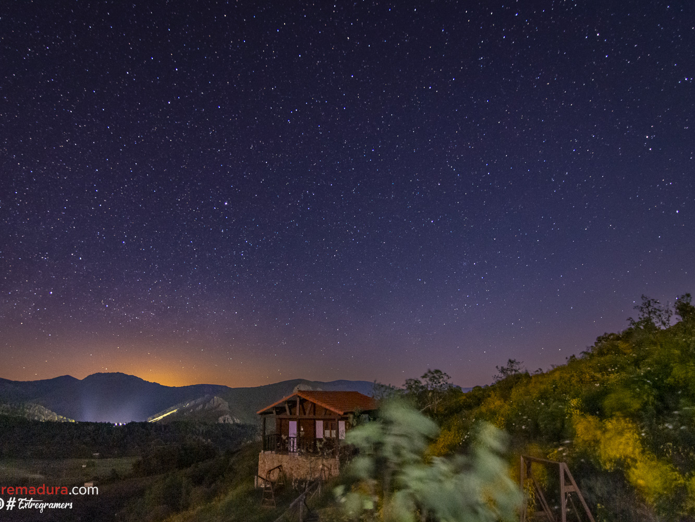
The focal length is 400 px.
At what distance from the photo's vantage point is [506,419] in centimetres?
1444

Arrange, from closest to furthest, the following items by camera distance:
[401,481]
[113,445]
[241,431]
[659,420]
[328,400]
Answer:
[659,420], [401,481], [328,400], [113,445], [241,431]

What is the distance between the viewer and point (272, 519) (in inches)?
645

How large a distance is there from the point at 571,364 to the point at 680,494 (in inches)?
375

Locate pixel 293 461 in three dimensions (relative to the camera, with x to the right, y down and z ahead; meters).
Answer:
(-3.02, 11.11, 22.15)

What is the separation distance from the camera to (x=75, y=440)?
194 feet

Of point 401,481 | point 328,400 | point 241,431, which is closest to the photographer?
point 401,481

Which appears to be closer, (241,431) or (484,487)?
(484,487)

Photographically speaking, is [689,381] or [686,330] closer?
[689,381]

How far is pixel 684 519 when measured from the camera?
8.24 meters

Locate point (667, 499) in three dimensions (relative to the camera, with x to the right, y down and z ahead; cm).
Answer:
(656, 492, 854)

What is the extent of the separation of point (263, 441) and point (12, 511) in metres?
21.0

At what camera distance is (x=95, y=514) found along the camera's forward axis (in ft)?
90.8

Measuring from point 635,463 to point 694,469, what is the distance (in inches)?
40.3

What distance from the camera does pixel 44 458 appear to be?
52383mm

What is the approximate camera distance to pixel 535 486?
939cm

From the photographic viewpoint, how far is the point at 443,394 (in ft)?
66.2

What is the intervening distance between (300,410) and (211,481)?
13173mm

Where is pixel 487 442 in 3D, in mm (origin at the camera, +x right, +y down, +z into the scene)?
(4601, 6015, 13505)

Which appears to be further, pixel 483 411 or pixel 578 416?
pixel 483 411

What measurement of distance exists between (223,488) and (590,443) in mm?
24484

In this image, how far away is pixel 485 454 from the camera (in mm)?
12845

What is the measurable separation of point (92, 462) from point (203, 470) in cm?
2562
